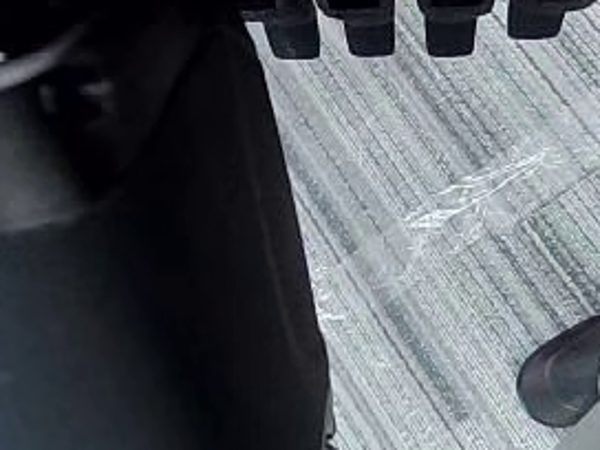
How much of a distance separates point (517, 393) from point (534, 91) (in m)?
0.272

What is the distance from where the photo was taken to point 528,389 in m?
0.577

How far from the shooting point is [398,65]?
25.19 inches

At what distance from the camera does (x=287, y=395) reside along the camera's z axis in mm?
70

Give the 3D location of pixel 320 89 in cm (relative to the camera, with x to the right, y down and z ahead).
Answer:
(2.1, -13.8, 66.9)

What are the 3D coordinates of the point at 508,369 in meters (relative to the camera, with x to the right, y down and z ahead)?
(0.185, 0.128, 0.591)

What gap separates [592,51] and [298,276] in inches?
23.10

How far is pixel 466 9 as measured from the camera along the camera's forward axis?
0.370ft

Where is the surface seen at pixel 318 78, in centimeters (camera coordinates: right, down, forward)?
(1.9, -15.0, 67.1)

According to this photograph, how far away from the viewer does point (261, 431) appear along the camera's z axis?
0.066 meters

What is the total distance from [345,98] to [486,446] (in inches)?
13.69

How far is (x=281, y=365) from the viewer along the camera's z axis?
6.9 cm

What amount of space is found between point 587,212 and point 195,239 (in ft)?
1.894

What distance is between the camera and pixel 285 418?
0.069m

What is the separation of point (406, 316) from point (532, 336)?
0.115 metres

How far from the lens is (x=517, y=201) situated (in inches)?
23.32

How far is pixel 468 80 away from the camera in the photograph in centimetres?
61.3
